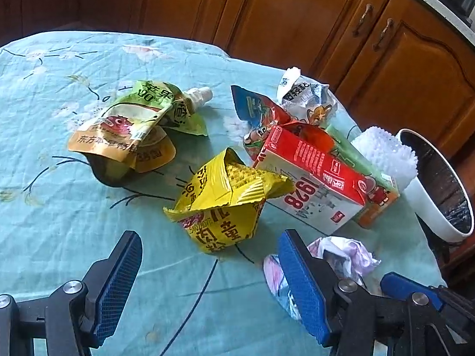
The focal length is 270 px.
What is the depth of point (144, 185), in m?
0.186
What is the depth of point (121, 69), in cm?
27.0
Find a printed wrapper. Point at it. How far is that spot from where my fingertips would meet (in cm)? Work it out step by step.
Where the fingertips would meet: pixel (208, 236), depth ≈ 13.1 cm
Printed wrapper: pixel (219, 206), depth ≈ 13.4 cm
Ahead = object depth - fingertip depth = 13.4 - 13.1 = 0.3 cm
Right of the fingertips ≈ 0.5 cm
Down from the fingertips ≈ -1.5 cm
Total distance = √(ahead² + right² + down²) = √(0.3² + 0.5² + (-1.5)²) = 1.6 cm
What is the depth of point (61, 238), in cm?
14.2
